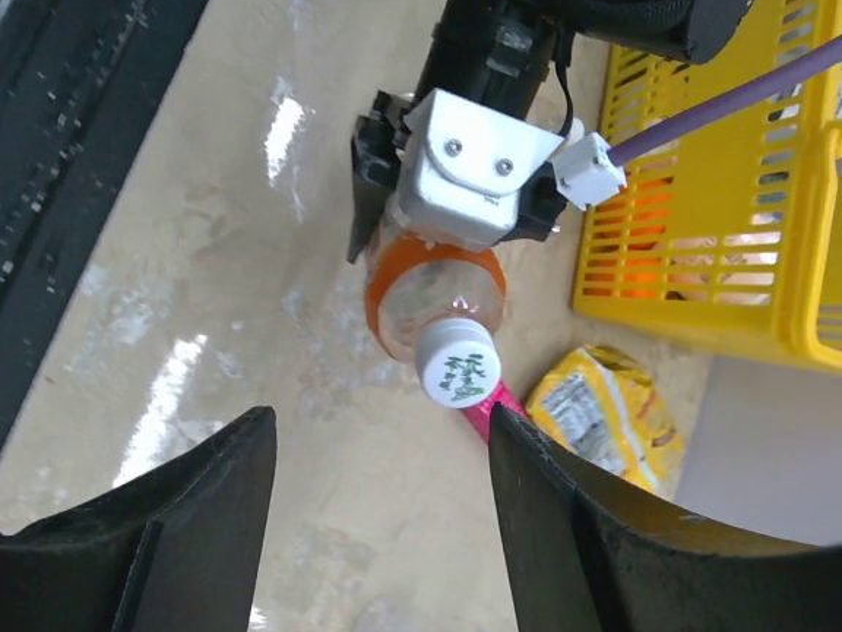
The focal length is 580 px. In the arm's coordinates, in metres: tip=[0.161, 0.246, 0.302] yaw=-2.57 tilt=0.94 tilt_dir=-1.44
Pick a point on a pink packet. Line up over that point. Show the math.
Pink packet: pixel (472, 417)
Where the gripper would land: (170, 351)
Offset right in the picture ≈ 0.262 m
Offset up in the picture ≈ -0.068 m
Picture right, in the arm's axes = (cos(yaw), sin(yaw)) = (cos(-2.57), sin(-2.57)) = (-0.841, -0.541)
Picture up, in the arm's axes = (-sin(yaw), cos(yaw)) = (0.541, -0.841)
Move = offset right * picture right + offset up * picture up = 0.262 * (-0.841, -0.541) + (-0.068) * (0.541, -0.841) = (-0.257, -0.085) m
Target = tip + move = (0.161, 0.246) + (-0.257, -0.085) = (-0.096, 0.161) m
Length of the move = sqrt((-0.257)^2 + (-0.085)^2) = 0.271 m
Lined up to begin with (within 0.02 m)? 0.271 >= 0.02, so no
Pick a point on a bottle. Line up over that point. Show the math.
Bottle: pixel (434, 296)
Where the gripper would land: (170, 351)
Offset right in the picture ≈ 0.054 m
Offset up in the picture ≈ 0.034 m
Picture right, in the arm's axes = (cos(yaw), sin(yaw)) = (cos(-2.57), sin(-2.57)) = (-0.841, -0.541)
Picture up, in the arm's axes = (-sin(yaw), cos(yaw)) = (0.541, -0.841)
Move = offset right * picture right + offset up * picture up = 0.054 * (-0.841, -0.541) + 0.034 * (0.541, -0.841) = (-0.027, -0.058) m
Target = tip + move = (0.161, 0.246) + (-0.027, -0.058) = (0.134, 0.188) m
Length of the move = sqrt((-0.027)^2 + (-0.058)^2) = 0.064 m
Lined up to begin with (within 0.02 m)? 0.064 >= 0.02, so no
